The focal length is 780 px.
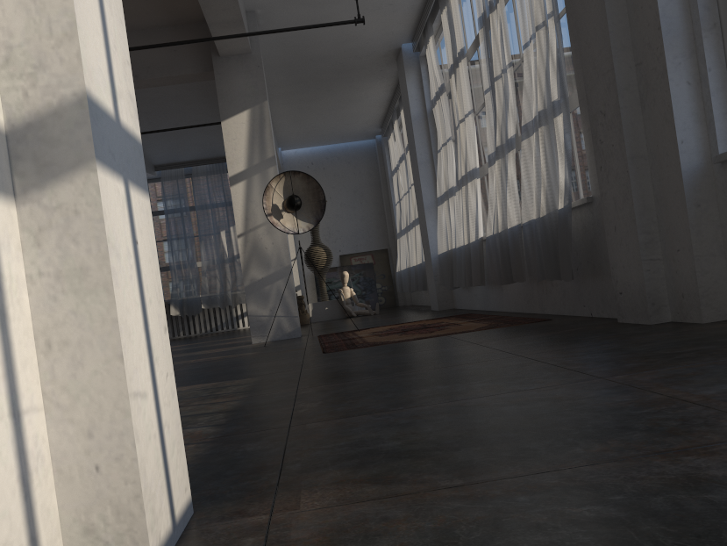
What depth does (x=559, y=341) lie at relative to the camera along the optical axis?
4.27m

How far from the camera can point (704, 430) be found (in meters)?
1.73

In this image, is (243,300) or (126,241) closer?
(126,241)

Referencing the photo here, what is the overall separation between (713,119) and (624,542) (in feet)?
11.5

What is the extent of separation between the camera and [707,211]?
4135mm

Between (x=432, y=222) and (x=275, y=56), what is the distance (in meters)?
3.31

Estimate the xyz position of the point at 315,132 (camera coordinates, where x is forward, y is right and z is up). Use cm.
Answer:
(1667, -103, 300)

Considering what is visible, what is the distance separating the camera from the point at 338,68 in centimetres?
1227

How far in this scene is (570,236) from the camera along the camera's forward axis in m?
5.45

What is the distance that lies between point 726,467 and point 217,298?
53.2ft

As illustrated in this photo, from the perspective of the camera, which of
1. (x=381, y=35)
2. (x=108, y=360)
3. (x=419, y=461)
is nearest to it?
(x=108, y=360)

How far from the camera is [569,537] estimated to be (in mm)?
1172

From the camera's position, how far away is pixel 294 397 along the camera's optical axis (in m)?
3.44

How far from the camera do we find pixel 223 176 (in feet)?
59.0

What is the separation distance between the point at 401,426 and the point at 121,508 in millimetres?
1199

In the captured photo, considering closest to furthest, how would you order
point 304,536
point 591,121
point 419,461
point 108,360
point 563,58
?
point 108,360, point 304,536, point 419,461, point 591,121, point 563,58

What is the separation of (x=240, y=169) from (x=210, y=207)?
29.1 feet

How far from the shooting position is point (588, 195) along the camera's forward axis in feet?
19.1

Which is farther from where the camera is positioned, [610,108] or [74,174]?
[610,108]

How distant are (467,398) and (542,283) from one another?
14.5 feet

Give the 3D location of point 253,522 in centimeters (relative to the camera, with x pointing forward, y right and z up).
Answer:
(151, -22, -49)

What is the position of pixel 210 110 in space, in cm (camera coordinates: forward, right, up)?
(1369, -268, 285)
